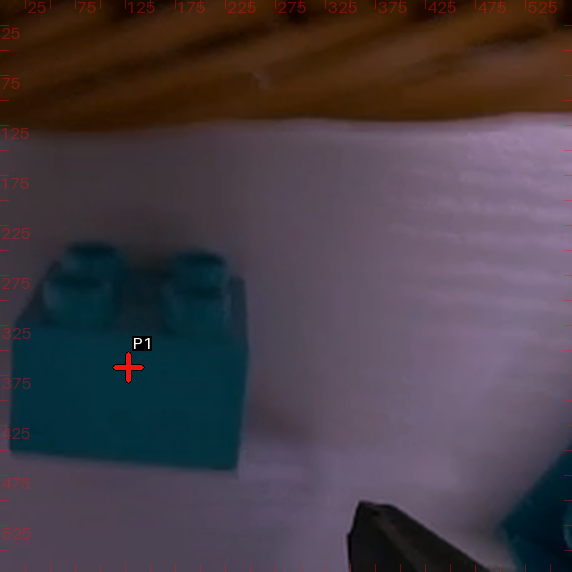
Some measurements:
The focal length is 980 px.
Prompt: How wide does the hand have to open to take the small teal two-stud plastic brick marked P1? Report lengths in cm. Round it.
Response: 3 centimetres

